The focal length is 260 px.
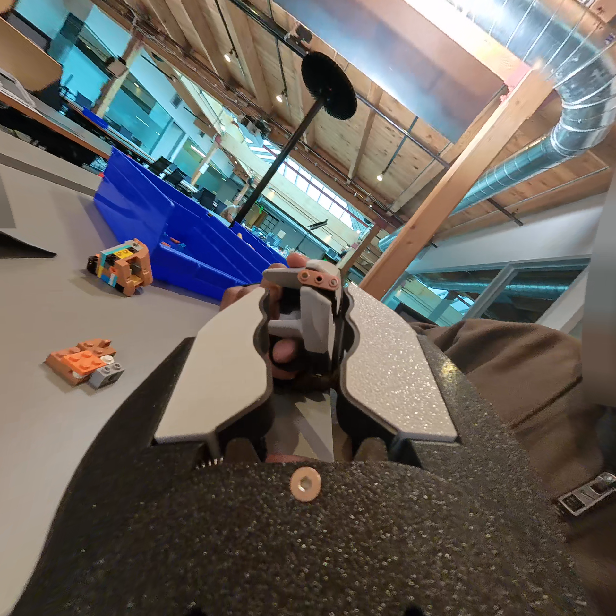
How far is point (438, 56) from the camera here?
1.989 metres

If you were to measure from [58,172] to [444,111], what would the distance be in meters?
2.567

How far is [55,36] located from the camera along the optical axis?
4866 mm

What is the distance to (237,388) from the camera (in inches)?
2.89

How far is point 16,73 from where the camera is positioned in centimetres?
134.7

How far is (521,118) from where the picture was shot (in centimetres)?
169.9

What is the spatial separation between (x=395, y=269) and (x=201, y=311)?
1.712 meters

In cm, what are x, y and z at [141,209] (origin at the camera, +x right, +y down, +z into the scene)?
(-23.3, -13.8, 36.2)

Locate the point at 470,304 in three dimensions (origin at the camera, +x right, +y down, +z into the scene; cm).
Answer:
(281.5, -6.4, 448.6)

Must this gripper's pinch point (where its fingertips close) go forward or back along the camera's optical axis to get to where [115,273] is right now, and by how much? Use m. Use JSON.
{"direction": "forward", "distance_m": 0.122}

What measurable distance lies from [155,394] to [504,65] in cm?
277.2

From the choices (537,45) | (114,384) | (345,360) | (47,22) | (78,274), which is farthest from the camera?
(47,22)

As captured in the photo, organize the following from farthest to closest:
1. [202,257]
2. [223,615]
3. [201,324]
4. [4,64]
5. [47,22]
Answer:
[47,22]
[4,64]
[202,257]
[201,324]
[223,615]

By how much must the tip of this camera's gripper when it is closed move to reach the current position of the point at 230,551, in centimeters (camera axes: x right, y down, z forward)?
(-1.2, 4.9, -10.3)

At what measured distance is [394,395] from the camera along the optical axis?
71mm

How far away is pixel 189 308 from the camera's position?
0.356 meters

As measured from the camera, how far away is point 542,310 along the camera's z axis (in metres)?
3.273

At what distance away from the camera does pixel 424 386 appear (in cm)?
7.4

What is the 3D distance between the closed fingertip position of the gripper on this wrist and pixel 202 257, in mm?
515

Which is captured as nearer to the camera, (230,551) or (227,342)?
(230,551)

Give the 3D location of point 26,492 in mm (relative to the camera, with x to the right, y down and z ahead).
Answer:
(-115, 75, 106)

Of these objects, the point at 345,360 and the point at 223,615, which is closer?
the point at 223,615

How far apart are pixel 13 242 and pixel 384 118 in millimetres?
4687

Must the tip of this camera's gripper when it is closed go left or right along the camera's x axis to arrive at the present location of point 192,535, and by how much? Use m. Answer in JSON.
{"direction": "left", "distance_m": 0.019}

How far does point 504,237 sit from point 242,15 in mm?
4932

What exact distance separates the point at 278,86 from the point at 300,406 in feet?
20.173

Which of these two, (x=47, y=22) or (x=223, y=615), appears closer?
(x=223, y=615)
